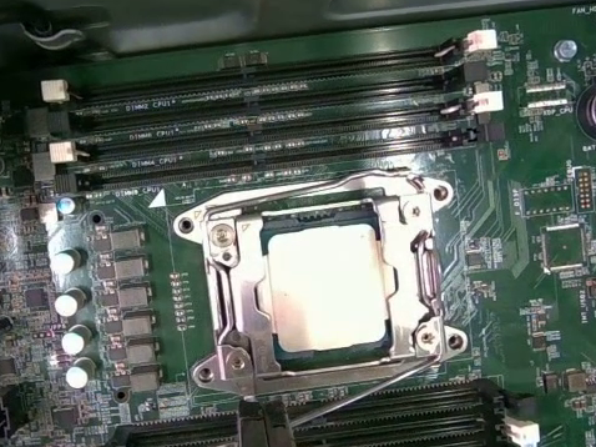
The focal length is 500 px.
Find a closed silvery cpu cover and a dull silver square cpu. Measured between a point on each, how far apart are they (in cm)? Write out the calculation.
Closed silvery cpu cover: at (418, 279), depth ≈ 17.7 cm
Dull silver square cpu: at (326, 286), depth ≈ 17.4 cm
Gap in the image plane ≈ 3.4 cm
Depth gap = 17.7 − 17.4 = 0.3 cm
Distance = √(gap in the image plane² + depth gap²) = √(3.4² + 0.3²) = 3.4 cm
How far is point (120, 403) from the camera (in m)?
0.183
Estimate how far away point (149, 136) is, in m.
0.178
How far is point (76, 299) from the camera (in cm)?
17.4
